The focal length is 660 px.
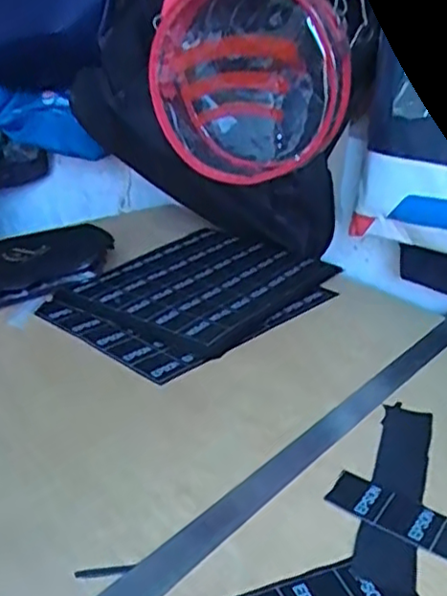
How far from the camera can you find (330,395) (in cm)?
58.8

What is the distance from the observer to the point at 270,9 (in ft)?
2.139

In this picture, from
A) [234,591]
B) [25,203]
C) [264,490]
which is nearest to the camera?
[234,591]

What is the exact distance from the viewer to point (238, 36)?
68.5cm

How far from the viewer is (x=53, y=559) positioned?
0.412 meters

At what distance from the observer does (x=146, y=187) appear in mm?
1165

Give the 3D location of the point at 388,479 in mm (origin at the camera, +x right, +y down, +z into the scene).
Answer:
(124, 137, 487)

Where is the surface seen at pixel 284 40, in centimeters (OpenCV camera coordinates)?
(6.3, -26.4, 67.9)

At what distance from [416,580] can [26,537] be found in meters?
0.253

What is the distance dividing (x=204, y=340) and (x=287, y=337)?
0.299 feet

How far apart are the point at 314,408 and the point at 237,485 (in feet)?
0.406

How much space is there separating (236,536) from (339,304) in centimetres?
38.7

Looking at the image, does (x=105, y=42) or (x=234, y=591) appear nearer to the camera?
(x=234, y=591)

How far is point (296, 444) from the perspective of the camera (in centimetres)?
52.1

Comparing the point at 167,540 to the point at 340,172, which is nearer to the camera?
the point at 167,540

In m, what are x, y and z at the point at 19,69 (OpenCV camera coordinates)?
(-0.303, -0.340, 0.992)

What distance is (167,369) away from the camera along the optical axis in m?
0.620

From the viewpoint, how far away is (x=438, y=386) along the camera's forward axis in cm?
60.8

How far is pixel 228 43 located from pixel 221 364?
33.5cm

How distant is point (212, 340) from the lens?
65.8 cm

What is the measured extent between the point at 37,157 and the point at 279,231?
63.1cm

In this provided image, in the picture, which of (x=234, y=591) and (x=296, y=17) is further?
(x=296, y=17)

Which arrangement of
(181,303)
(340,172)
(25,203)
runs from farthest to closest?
(25,203) → (340,172) → (181,303)
